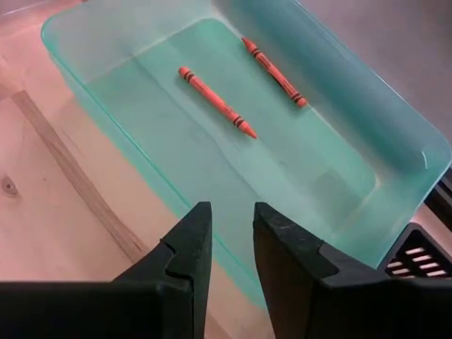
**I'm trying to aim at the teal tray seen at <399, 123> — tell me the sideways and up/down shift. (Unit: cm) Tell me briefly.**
Move the gripper 14.3 cm right and 0.2 cm up.

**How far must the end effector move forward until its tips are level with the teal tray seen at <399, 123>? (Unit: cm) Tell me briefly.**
14.7 cm in the pointing direction.

